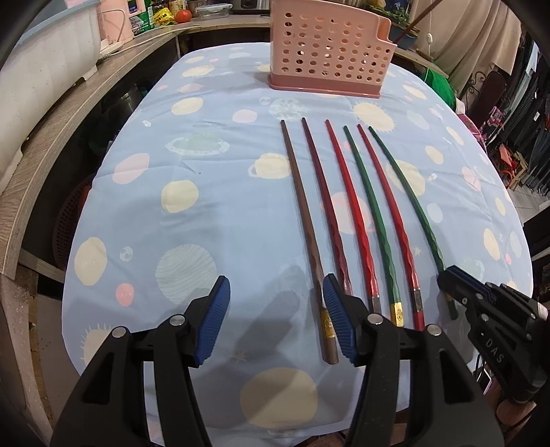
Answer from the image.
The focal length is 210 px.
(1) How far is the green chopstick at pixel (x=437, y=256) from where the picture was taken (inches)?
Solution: Close to 6.1 inches.
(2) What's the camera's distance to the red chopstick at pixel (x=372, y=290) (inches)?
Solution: Somewhere near 5.6 inches.
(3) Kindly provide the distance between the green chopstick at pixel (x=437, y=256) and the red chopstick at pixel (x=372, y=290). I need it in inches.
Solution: They're about 3.3 inches apart.
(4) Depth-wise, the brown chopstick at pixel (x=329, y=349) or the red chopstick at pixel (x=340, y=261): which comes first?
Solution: The brown chopstick is closer to the camera.
